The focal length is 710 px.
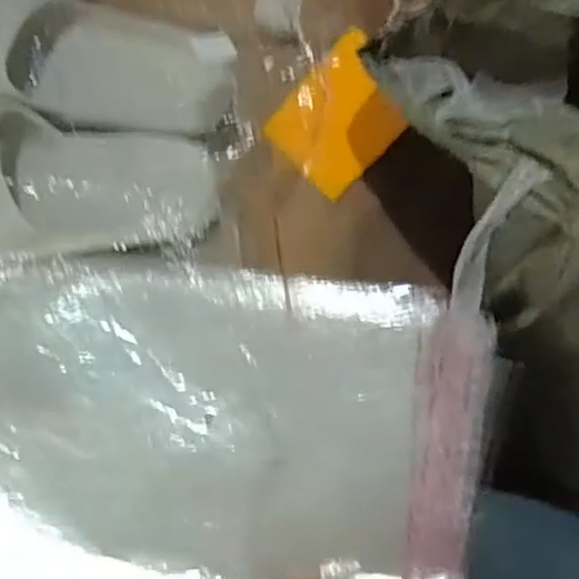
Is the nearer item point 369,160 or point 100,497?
point 100,497

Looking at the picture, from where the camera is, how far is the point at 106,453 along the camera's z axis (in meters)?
0.512

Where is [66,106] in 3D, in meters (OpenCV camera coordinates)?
(-0.171, -0.140, 0.538)

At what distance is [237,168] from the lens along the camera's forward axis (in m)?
0.564

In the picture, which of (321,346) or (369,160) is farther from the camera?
(369,160)

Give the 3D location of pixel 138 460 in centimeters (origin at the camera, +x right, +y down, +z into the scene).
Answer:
(-11.2, 12.7, 51.1)

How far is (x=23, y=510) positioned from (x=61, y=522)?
0.029 metres

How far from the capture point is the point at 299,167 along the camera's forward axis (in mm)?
567

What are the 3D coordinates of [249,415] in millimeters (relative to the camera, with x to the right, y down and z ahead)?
(-30, 93, 517)

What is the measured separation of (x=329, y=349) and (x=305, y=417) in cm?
5.4

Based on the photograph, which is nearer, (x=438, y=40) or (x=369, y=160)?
(x=438, y=40)

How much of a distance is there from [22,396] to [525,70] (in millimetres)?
423

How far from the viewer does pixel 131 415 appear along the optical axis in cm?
51.3

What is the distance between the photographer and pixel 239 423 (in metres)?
0.517

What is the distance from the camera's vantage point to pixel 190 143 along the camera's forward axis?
0.559m

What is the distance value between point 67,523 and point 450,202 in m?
0.404

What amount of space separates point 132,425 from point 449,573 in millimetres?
254

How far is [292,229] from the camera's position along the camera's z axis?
56.1cm

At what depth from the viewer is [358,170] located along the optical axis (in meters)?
0.567

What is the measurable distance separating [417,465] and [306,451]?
8.0cm

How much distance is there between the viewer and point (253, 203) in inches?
22.03
